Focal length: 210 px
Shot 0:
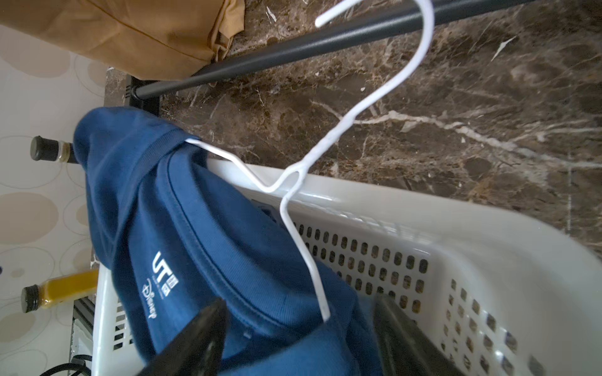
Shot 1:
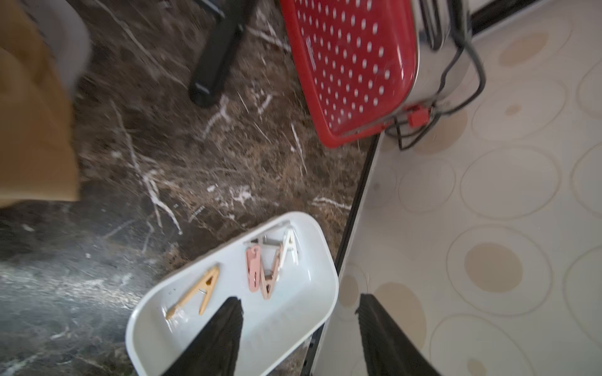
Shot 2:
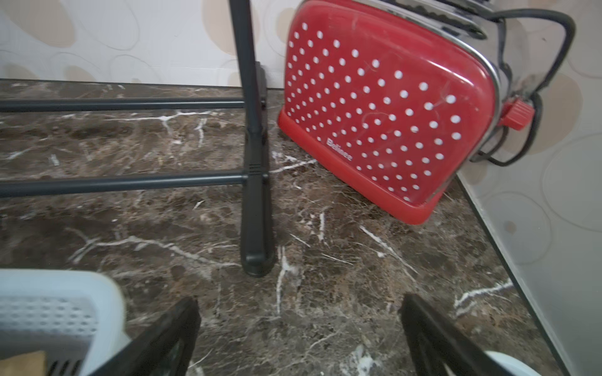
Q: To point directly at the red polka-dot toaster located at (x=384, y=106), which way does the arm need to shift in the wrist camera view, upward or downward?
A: up
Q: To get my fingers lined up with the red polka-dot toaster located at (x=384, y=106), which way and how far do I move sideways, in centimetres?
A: right: 8.4 cm
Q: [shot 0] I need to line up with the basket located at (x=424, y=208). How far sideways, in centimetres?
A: right: 5.0 cm
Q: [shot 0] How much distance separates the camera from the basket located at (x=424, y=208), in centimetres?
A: 8.7 cm
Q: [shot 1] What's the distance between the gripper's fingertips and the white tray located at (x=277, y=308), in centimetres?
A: 28.0 cm
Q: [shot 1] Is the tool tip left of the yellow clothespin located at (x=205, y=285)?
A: no
